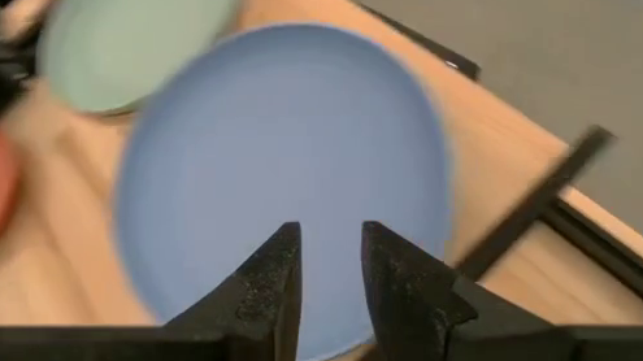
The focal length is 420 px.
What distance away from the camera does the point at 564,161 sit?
0.751ft

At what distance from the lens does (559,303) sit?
355mm

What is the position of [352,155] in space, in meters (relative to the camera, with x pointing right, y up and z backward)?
(0.019, 0.016, -0.272)

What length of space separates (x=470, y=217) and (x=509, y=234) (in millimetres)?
156

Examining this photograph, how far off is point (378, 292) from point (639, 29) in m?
1.58

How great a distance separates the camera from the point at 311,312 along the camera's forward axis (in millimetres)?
244

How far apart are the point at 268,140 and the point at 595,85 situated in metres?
1.29

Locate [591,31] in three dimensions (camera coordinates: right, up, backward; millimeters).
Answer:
(822, 455, -1312)

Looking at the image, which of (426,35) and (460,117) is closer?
(460,117)

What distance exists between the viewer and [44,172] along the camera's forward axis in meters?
0.54

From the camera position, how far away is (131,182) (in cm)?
26.3

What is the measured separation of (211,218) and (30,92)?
0.52 meters

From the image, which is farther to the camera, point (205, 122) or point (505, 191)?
point (505, 191)

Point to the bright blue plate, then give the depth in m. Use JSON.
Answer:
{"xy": [274, 175], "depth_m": 0.284}

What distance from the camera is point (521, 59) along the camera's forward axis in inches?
52.70

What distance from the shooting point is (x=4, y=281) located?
0.50m

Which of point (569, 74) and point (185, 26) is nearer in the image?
point (185, 26)

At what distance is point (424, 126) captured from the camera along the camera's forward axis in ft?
0.80
